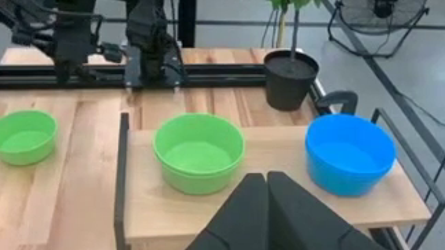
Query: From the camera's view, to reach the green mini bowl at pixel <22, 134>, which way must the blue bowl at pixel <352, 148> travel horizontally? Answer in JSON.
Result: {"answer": "left"}
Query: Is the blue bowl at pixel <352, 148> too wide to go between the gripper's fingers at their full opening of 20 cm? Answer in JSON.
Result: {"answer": false}
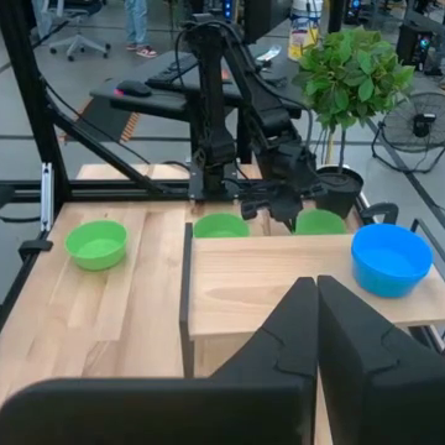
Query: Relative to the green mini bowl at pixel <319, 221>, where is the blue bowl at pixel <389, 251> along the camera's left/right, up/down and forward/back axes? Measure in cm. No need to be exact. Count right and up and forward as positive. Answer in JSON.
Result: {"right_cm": 9, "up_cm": -5, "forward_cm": -19}
